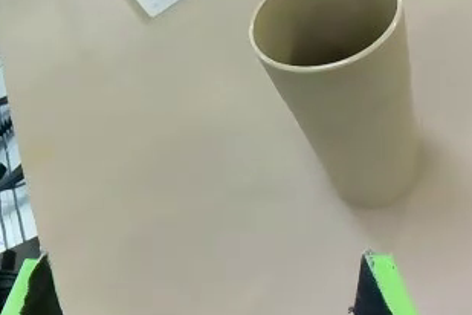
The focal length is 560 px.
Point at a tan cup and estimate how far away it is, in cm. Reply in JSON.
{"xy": [329, 40], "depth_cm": 35.1}
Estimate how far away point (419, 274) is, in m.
0.334
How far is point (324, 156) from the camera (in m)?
0.349
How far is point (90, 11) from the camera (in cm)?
71.9
